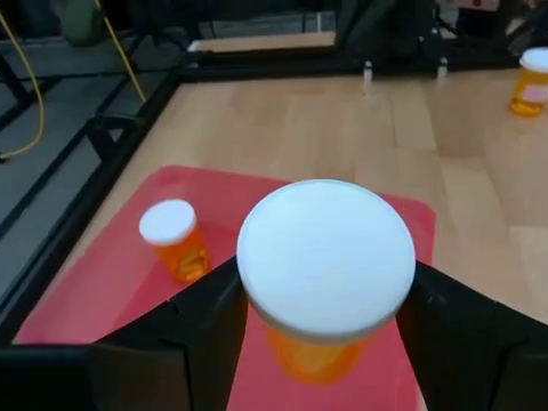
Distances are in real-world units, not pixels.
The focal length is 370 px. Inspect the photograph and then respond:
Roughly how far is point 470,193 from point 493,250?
2.81 inches

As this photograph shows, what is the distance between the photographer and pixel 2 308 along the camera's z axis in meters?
0.33

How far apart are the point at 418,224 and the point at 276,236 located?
0.690 feet

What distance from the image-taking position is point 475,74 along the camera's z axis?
51.6 cm

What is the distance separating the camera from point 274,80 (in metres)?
0.58

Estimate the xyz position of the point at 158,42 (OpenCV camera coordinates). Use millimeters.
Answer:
(-787, -1109, 2546)

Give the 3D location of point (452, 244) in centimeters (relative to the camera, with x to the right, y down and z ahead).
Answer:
(16.4, 3.6, 33.0)

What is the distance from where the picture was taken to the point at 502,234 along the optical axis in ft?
1.08

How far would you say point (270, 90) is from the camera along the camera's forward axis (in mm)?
565

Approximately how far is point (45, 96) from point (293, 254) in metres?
2.84

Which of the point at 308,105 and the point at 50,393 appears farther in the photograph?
the point at 308,105

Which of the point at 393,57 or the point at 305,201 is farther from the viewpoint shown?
the point at 393,57

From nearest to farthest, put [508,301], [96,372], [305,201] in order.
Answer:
1. [96,372]
2. [305,201]
3. [508,301]

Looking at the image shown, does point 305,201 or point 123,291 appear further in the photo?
point 123,291

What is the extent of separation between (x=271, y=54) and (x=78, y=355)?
0.63m

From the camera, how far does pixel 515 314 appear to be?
0.07m

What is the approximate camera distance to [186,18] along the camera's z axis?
1811mm

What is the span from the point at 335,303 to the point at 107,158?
1.476ft

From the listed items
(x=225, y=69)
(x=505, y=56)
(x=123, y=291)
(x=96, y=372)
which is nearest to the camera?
(x=96, y=372)

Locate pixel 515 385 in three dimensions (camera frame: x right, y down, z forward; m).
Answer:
(0.036, 0.027, 0.053)

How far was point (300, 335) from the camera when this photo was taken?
9.0 centimetres

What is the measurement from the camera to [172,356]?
4.4 centimetres

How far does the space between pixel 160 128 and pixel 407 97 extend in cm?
34.7
